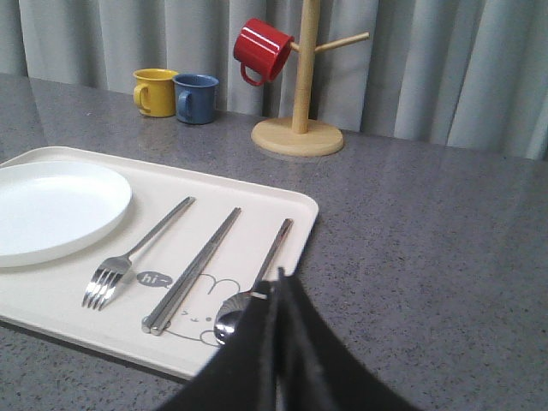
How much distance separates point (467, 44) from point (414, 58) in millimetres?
79

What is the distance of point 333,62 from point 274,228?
1.237 ft

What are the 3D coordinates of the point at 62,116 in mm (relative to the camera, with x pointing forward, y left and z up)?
(705, 346, 132)

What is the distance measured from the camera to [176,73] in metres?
0.76

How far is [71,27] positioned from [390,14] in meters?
0.60

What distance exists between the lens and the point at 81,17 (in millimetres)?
826

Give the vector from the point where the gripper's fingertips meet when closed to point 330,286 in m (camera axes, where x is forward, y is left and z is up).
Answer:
(0.256, -0.049, -0.048)

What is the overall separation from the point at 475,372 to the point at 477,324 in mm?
51

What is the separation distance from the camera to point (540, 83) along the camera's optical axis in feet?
2.12

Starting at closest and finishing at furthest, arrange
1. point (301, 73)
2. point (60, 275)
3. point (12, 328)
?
point (12, 328) < point (60, 275) < point (301, 73)

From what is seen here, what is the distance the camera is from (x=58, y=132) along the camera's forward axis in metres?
0.64

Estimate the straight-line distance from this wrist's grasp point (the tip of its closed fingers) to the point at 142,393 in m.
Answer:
0.20

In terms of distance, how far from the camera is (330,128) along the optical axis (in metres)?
0.71

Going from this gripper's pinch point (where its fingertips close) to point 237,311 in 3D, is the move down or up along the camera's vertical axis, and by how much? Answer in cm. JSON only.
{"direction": "down", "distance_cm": 5.8}

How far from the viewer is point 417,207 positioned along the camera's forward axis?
1.673 feet

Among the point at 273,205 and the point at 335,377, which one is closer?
the point at 335,377

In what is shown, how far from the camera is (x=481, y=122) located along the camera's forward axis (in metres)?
0.69

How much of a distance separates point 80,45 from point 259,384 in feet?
3.04

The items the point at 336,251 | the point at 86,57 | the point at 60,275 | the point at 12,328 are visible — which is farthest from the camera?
the point at 86,57

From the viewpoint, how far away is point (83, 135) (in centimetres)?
63.6

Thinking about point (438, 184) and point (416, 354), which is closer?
point (416, 354)

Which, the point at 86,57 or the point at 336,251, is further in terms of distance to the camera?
the point at 86,57

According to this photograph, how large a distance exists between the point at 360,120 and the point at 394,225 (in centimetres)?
31.7

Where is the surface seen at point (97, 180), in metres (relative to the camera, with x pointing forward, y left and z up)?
(0.487, 0.200, 0.018)

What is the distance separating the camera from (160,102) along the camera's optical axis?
0.72 m

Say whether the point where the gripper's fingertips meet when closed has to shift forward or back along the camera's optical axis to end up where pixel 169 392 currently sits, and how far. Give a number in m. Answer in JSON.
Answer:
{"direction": "forward", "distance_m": 0.156}

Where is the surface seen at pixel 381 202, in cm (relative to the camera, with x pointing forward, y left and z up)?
(51.4, -13.4, -0.8)
